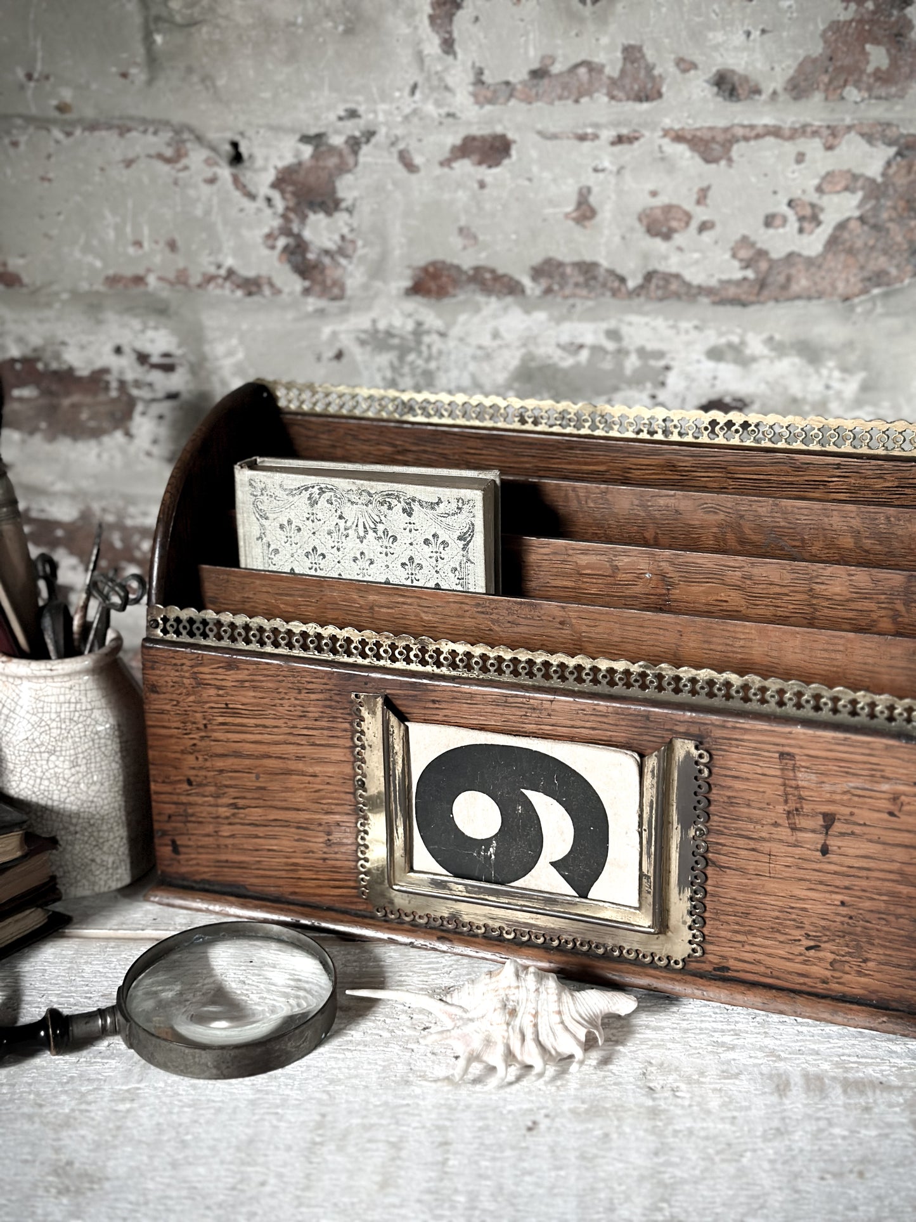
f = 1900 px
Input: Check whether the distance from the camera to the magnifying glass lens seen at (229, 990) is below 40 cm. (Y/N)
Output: N.
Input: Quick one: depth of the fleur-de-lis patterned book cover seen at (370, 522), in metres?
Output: About 0.755 m.
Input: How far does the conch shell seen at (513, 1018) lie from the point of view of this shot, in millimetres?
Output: I'd say 710 mm.
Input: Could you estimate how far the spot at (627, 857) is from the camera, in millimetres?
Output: Approximately 722 mm.
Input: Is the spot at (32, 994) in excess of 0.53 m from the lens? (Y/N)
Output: Y.
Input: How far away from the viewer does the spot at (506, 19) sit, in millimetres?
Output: Roughly 856 mm from the viewpoint.
